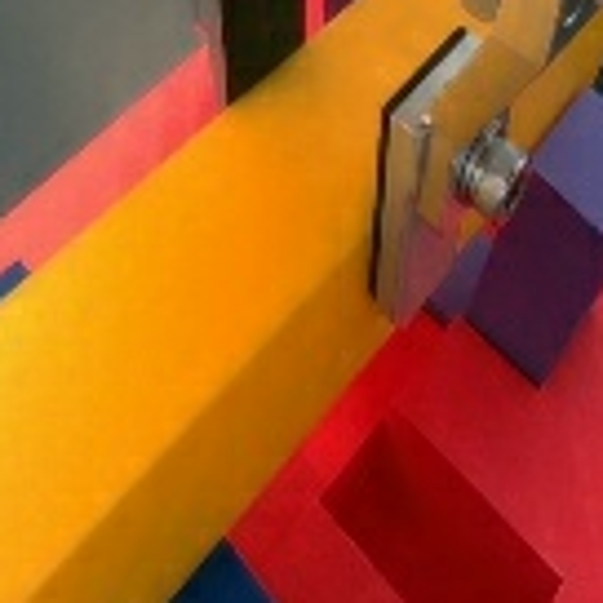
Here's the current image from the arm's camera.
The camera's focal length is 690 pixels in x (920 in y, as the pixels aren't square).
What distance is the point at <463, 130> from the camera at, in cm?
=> Maybe 10.9 cm.
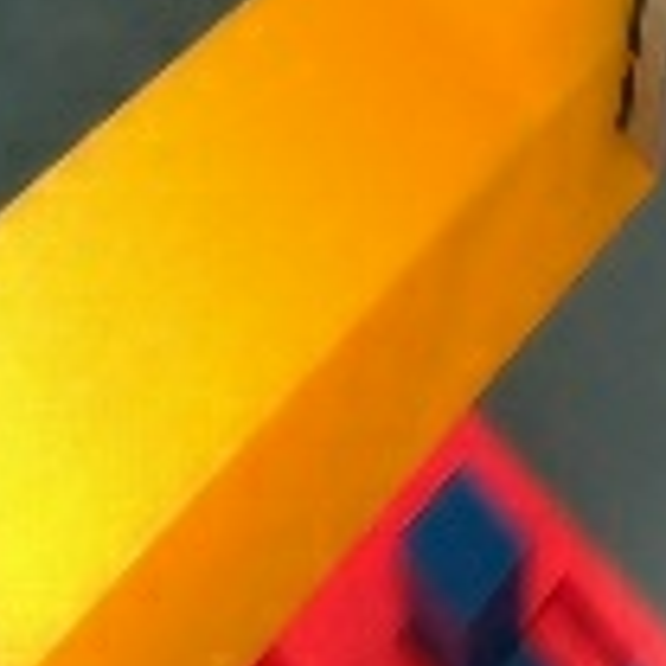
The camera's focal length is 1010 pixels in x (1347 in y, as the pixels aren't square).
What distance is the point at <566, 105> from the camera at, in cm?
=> Maybe 13.5 cm.
